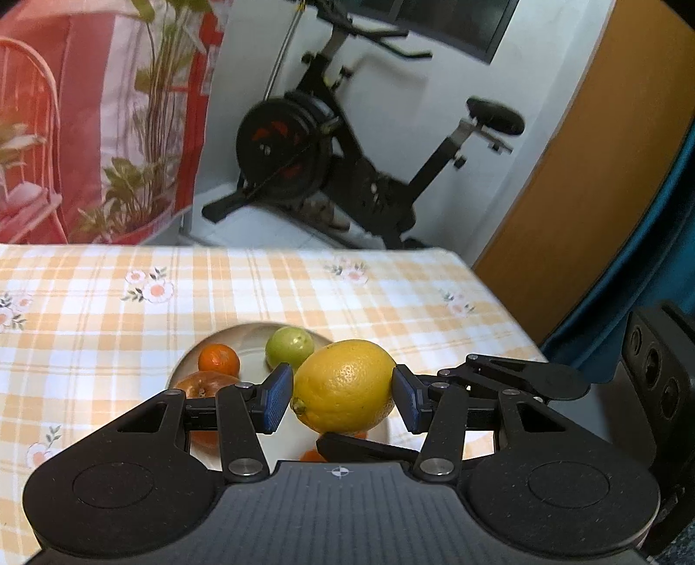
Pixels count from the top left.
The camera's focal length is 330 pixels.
how about the surface at (559,225), is it farther than 30 centimetres from the camera
Yes or no? Yes.
how about the surface at (225,162), is it farther than 200 centimetres from the camera
Yes or no? No.
how about the surface at (379,273), is it farther than 22 centimetres from the camera
Yes or no? Yes.
how about the surface at (378,294), is it farther than 70 centimetres from the camera
Yes or no? No.
